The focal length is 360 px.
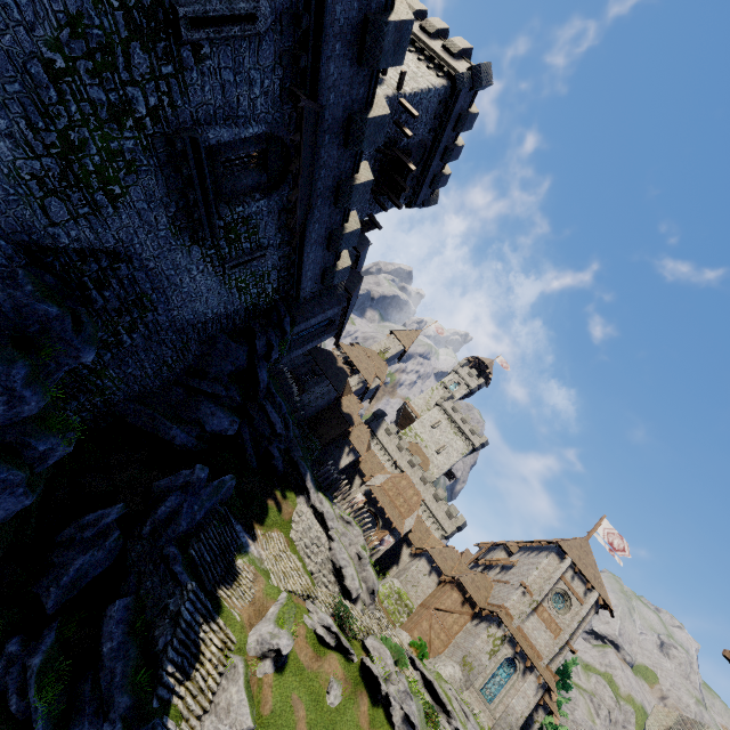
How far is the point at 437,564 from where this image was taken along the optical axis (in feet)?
121

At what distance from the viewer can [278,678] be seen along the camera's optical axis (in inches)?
684

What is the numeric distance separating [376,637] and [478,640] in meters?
12.6

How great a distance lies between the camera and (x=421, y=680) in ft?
90.0

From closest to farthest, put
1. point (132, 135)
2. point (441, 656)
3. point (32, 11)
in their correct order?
point (32, 11) → point (132, 135) → point (441, 656)

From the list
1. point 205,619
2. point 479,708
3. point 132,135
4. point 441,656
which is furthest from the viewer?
point 441,656

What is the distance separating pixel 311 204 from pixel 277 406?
14915 mm

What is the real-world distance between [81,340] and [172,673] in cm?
1239

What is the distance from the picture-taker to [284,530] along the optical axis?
27406 millimetres

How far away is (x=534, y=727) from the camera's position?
3050 cm

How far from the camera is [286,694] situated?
56.1ft

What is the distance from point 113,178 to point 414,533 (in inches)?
1614

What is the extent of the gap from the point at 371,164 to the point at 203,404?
20.1m

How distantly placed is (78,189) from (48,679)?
50.0 ft

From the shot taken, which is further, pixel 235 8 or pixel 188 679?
pixel 188 679

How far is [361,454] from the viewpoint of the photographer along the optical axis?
1580 inches

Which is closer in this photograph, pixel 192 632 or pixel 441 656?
pixel 192 632

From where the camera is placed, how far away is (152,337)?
17.6 m

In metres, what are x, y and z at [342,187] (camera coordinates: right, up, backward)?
(-1.03, 8.19, -16.84)

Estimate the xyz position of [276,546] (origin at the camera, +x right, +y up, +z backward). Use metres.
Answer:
(-6.12, -12.59, -25.25)

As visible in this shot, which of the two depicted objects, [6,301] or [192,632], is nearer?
[6,301]

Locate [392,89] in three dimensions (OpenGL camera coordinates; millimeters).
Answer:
(1747, 17216, -22812)

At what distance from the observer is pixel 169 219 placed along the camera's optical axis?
1359 cm
